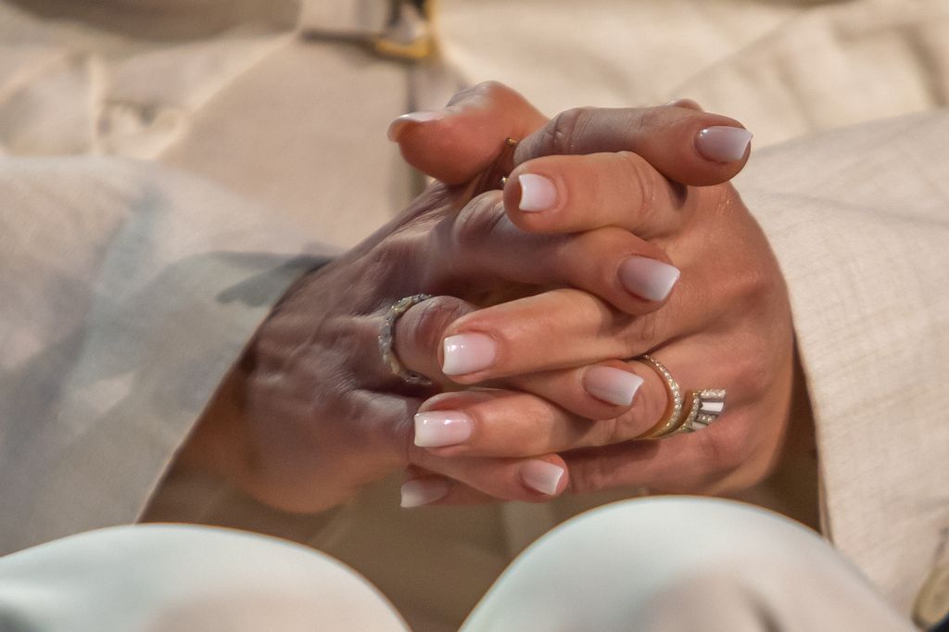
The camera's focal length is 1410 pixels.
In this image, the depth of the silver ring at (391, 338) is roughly 12 in.
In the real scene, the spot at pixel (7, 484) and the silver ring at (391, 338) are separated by 4 in, point to point.
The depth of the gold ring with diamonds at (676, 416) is 12 in.
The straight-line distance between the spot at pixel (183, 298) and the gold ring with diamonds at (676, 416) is 5 in.
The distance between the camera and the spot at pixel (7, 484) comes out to 13 in.
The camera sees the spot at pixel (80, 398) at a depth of 13 in.
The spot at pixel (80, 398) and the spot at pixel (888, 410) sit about 8 in from each other.
